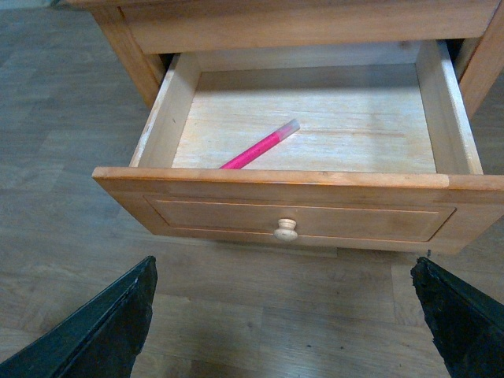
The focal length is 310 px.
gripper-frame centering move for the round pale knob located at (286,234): 2 cm to the right and 12 cm down
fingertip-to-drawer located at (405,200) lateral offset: 12 cm to the right
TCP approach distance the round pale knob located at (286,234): 17 cm
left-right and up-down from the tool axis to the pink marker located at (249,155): 1 cm to the left and 9 cm down
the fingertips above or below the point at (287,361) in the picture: above
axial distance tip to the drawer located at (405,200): 15 cm
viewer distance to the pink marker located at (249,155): 40 cm
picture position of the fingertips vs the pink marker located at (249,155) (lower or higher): lower
